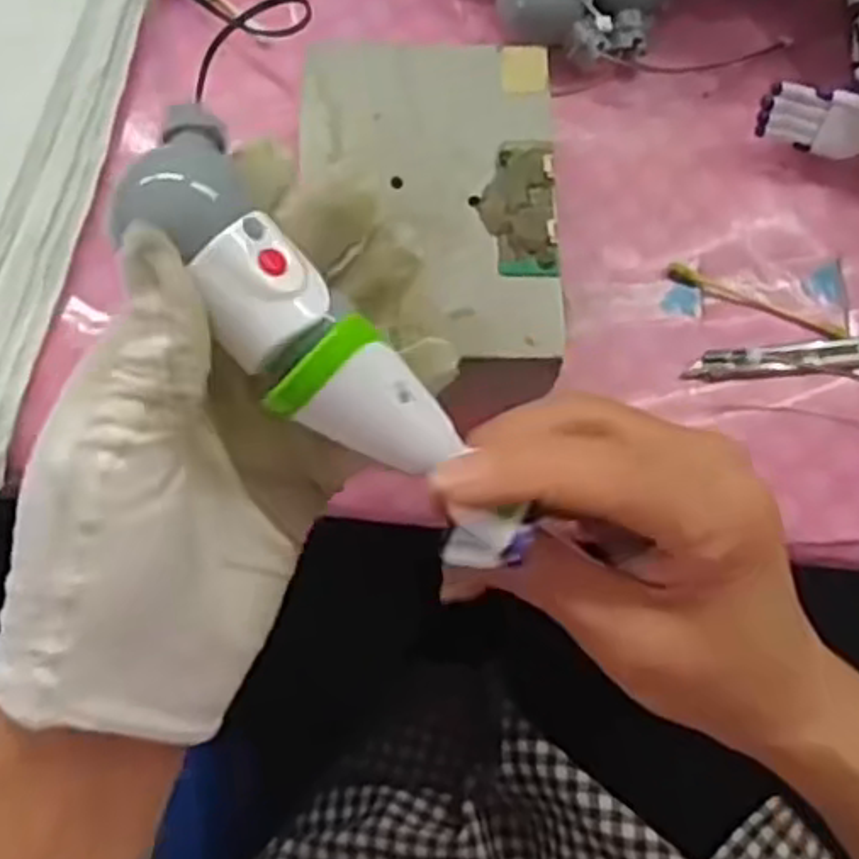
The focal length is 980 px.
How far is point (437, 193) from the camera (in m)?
0.342
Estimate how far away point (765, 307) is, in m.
0.384
